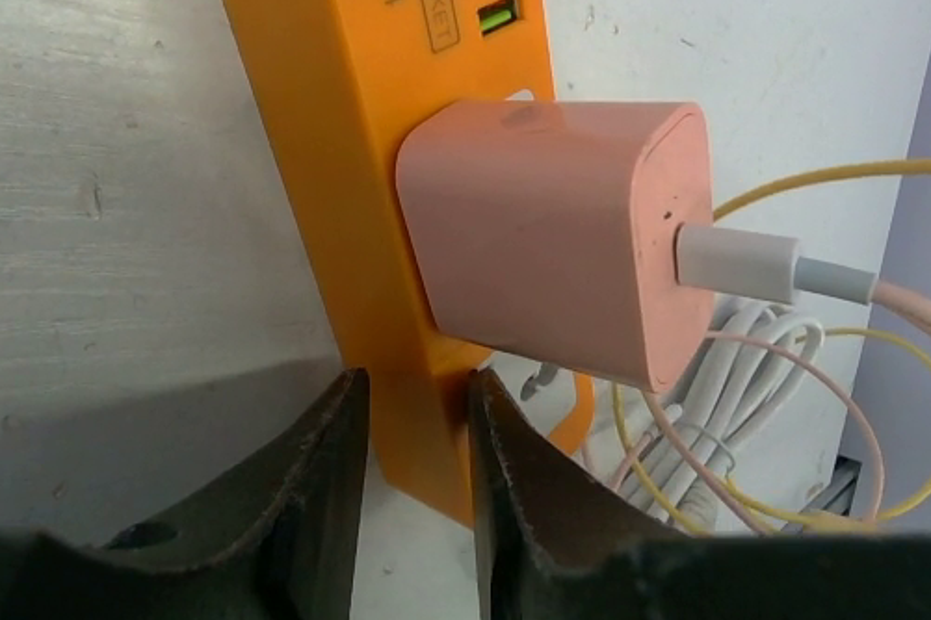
Prompt: Which way could the orange socket strip slide in the image and risk hitting the pink plug, left or right?
Response: right

Prompt: To drop the orange socket strip out of the shot soonest, which way should the camera pan, left or right?
Response: right

Prompt: If each object's y is its pixel distance from the top edge of the image, which is farther from zero, the orange socket strip or the pink plug?
Response: the pink plug

Prompt: Which side of the photo, top or bottom, should a crop start from so that the orange socket strip disappears before the pink plug?
Response: top

